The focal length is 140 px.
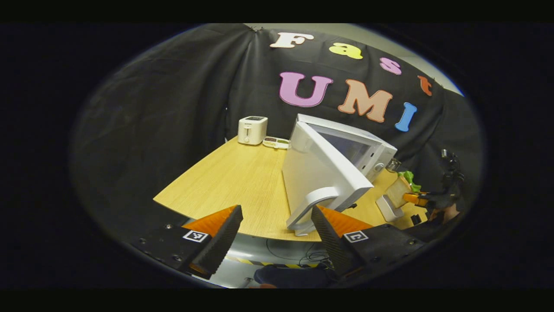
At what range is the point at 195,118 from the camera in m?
0.634

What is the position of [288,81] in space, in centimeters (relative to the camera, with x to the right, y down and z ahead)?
(6.5, -51.0, 69.0)

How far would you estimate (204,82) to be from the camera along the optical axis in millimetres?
547

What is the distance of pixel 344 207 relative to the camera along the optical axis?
0.157 m

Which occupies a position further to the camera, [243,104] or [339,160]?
[243,104]

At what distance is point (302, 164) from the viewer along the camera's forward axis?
1.040ft

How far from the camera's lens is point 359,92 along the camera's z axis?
0.646m

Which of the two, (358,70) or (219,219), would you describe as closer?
(219,219)

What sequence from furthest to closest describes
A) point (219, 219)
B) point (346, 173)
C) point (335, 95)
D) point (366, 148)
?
point (335, 95) → point (366, 148) → point (346, 173) → point (219, 219)

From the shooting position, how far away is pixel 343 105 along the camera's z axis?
2.360ft

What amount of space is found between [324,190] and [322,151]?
8.6cm

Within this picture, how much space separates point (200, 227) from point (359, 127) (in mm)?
962

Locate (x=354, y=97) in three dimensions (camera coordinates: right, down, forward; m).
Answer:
(0.473, -0.421, 0.675)

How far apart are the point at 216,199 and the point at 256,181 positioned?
6.13 inches

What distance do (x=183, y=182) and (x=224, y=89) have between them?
670 mm

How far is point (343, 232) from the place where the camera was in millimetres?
84

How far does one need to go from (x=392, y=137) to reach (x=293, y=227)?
3.269ft

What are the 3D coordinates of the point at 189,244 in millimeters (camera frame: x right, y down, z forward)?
(-52, 58, 55)

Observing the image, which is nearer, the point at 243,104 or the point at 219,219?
the point at 219,219

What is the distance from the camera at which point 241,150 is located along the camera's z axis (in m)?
0.663

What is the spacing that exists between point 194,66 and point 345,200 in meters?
0.779

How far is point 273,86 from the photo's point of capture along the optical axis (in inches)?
28.46

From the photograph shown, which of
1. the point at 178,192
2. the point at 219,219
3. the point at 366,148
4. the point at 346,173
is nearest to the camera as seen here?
the point at 219,219
